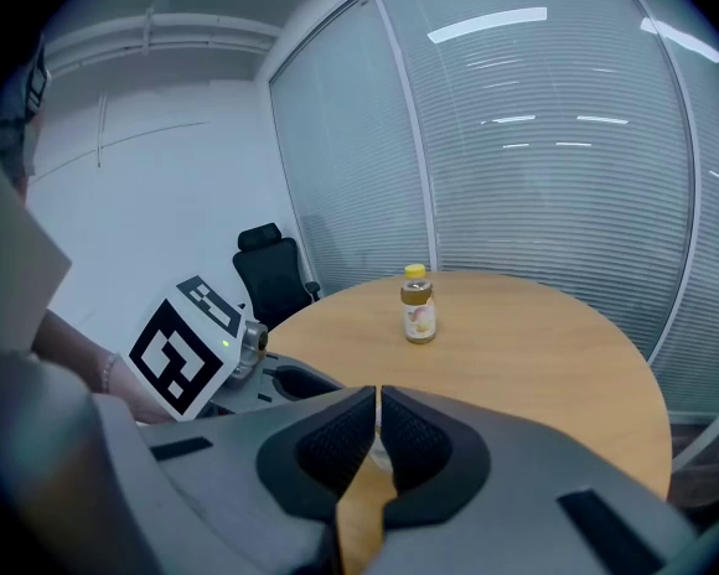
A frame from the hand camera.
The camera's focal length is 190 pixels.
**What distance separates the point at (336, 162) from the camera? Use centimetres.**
Approximately 95.2 cm

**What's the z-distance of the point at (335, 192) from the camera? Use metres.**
Approximately 1.049 m

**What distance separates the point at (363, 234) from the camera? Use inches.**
Approximately 41.0 in

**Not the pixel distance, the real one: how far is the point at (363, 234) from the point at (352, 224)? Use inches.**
Approximately 3.8 in

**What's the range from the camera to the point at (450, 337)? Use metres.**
Approximately 0.385 m

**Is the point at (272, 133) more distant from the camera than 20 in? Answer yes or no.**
Yes

